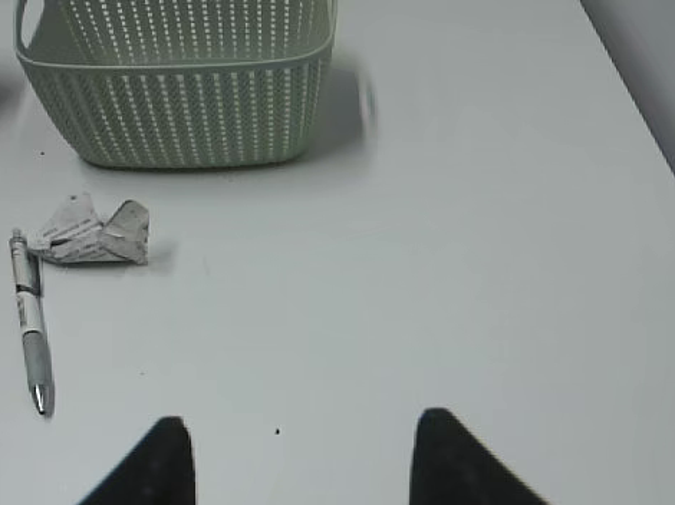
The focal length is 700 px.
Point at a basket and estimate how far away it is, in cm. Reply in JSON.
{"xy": [144, 82], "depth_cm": 43.3}
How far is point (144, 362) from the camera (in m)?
0.401
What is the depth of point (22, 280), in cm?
43.8
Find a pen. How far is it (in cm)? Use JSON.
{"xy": [26, 271], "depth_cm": 44.3}
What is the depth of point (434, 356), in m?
0.398
